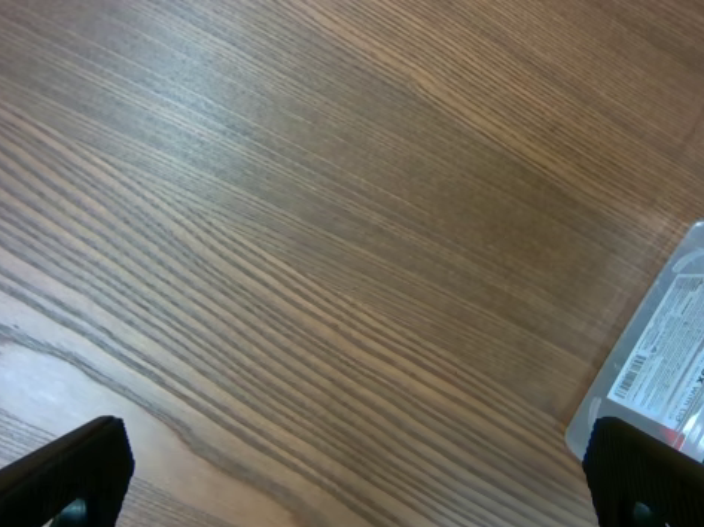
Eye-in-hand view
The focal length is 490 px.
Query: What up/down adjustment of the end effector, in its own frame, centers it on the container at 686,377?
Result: 7.1 cm down
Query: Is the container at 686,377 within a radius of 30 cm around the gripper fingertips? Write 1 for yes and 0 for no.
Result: 1
